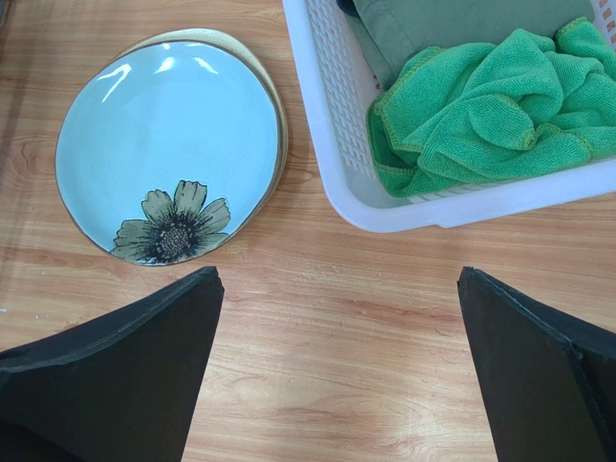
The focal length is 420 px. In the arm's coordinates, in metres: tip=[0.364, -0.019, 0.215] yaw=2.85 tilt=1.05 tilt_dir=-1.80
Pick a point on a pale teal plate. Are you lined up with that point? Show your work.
Pale teal plate: at (171, 149)
Spot straight below the gripper: (371, 288)
Gap right in the picture ≈ -0.175 m
Gap up in the picture ≈ 0.123 m
Picture right, in the arm's axes = (cos(yaw), sin(yaw)) = (cos(2.85), sin(2.85)) = (-0.958, 0.287)
Picture up, in the arm's axes = (-sin(yaw), cos(yaw)) = (-0.287, -0.958)
Move = gap right × picture right + gap up × picture up = -0.175 × (-0.958, 0.287) + 0.123 × (-0.287, -0.958) = (0.132, -0.168) m
Goal = tip + move = (0.364, -0.019) + (0.132, -0.168) = (0.496, -0.187) m
Distance to move = √(0.132² + (-0.168)²) = 0.214 m
Lined up (within 0.02 m)? 0.214 ≥ 0.02, so no
